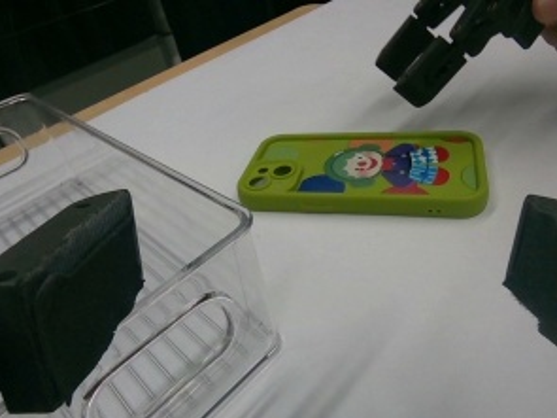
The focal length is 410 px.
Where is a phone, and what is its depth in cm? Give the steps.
Location: (405, 174)
Opposite edges: (242, 174), (486, 174)
Size in the image = 486 − 242 = 244 px
Real size ≈ 15.4 cm
Depth = focal length × real size / size in the image = 410 × 15.4 / 244 = 25.9 cm
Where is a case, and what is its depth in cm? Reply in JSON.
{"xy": [31, 144], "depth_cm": 30.3}
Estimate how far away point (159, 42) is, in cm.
177.8
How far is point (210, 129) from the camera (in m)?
0.367
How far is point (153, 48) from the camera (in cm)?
179.9
